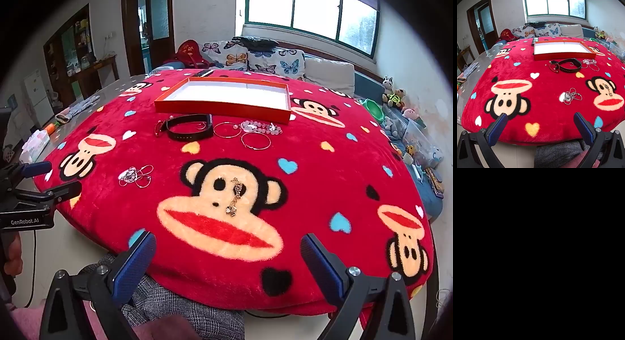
> Compare the depth of point (509, 73) and the shallow orange box at pixel (565, 56). Which is farther?
The shallow orange box at pixel (565, 56).
> Compare the depth of point (512, 90) and point (487, 37). Which is farther?
Point (487, 37).
> Compare the depth of point (535, 28) and the red monkey blanket at pixel (537, 80). Which is farther?
Point (535, 28).
> Compare the depth of point (554, 70) and point (593, 116). Which is farther?
Point (554, 70).
> Point (512, 90) to point (554, 70), how far? Use inches.
5.9 inches.
